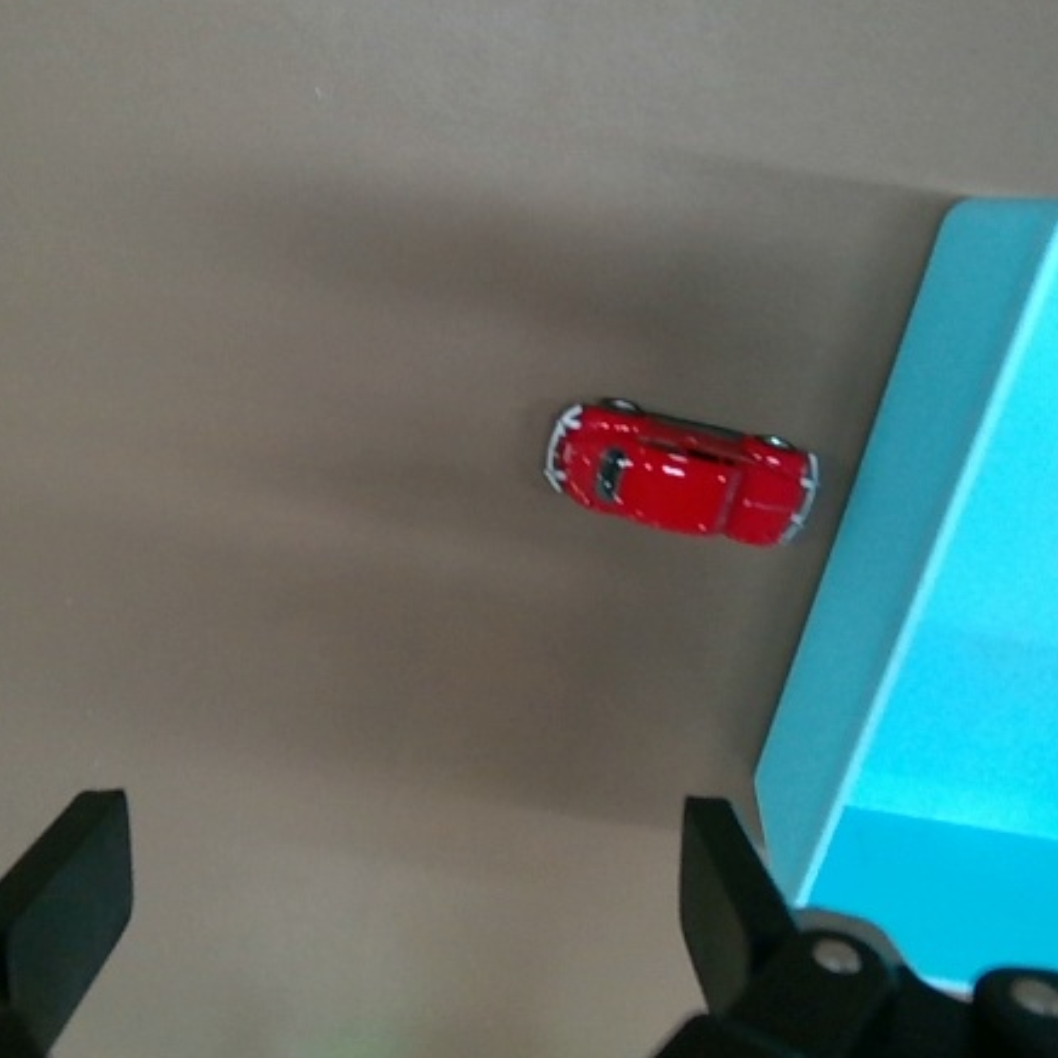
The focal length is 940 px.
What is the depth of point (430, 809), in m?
0.497
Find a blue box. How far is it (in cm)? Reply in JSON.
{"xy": [1054, 622], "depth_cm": 44.0}
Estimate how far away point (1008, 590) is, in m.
0.435
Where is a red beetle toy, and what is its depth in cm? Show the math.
Position in the image: (678, 476)
Opposite edges: (548, 442), (809, 507)
Apparent span = √((809 − 548)² + (507 − 442)²) = 269 px
Actual span ≈ 11.7 cm
Distance = focal length × actual span / apparent span = 940 × 11.7 / 269 = 40.9 cm
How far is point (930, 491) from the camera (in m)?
0.337
